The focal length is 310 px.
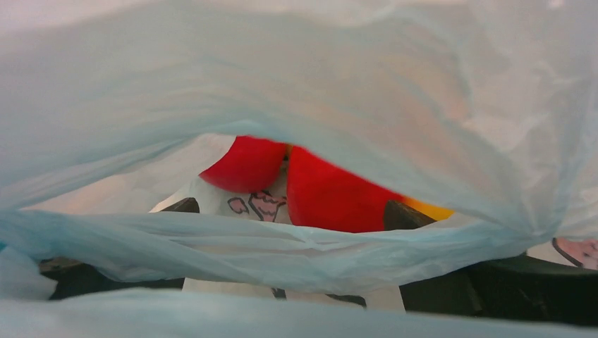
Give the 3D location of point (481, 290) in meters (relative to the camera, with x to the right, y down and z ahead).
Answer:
(0.044, 0.029, 0.073)

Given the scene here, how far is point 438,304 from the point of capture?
9.3 centimetres

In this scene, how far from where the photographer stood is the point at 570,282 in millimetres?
50

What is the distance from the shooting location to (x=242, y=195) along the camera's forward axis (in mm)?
233

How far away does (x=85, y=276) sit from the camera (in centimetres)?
6.9

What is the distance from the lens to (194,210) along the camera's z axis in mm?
141

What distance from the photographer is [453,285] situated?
0.085m

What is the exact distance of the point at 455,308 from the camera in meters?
0.084

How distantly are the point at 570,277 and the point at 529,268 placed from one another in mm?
15

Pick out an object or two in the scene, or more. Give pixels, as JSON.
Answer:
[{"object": "fake fruits", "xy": [331, 201]}]

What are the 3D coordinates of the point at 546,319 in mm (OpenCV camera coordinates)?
(46, 28, 56)

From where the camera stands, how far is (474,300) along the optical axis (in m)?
0.076
